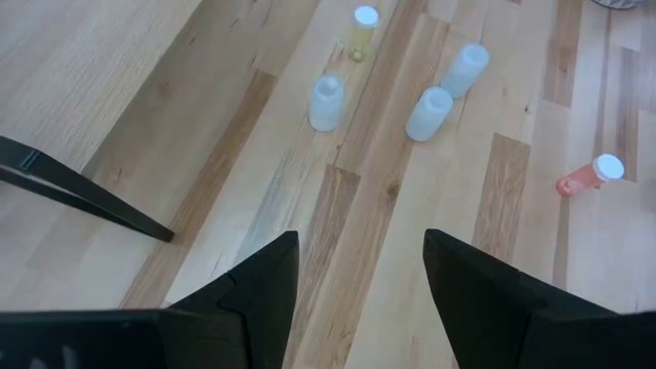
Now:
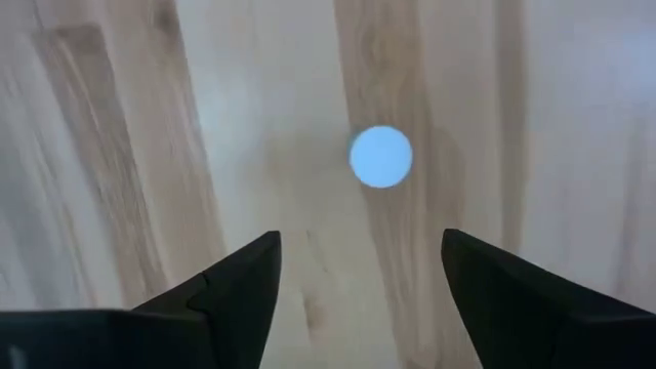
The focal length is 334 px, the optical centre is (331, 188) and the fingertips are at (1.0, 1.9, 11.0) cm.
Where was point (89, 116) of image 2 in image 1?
[329, 209]
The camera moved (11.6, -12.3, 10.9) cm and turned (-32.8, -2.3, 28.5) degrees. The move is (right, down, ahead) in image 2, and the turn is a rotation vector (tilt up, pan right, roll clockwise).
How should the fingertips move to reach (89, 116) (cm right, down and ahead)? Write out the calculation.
Match in image 1: (329, 209)
Lens distortion: small
With the camera's turn undone = (329, 209) rotated by (32.8, 2.3, -28.5) degrees = (302, 5)
Shift in x = 302 - 89 = 213 px
Pixels from centre = 302 - 331 = -29 px
Depth = (focal length * move right - pixels from centre * move ahead) / shift = (334 * 11.6 - (-29) * 10.9) / 213 = (3874.4 - (-316.1)) / 213 = 4190.5 / 213 = 19.7 cm
Right of the camera: about -14.5 cm
Down from the camera: about -4.3 cm
Offset = (right, down, depth) - fingertips = (-14.5, -4.3, 19.7) - (1.0, 1.9, 11.0) = (-15.5, -6.2, 8.7) cm
Between the fingers? no
